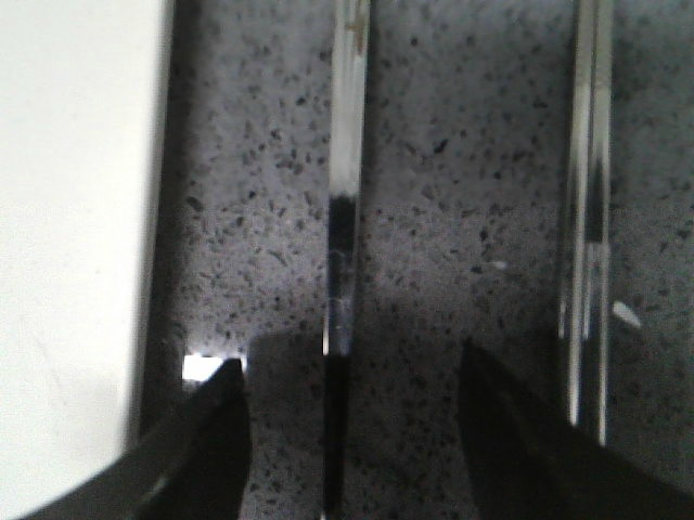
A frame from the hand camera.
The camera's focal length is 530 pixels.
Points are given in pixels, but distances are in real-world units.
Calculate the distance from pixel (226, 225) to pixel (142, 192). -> 0.8 in
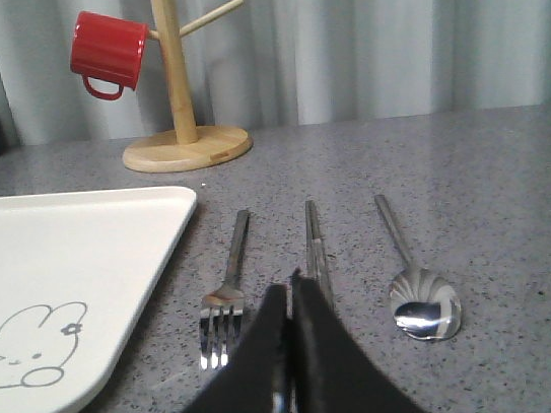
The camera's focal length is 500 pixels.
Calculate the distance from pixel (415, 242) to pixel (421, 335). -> 4.0 in
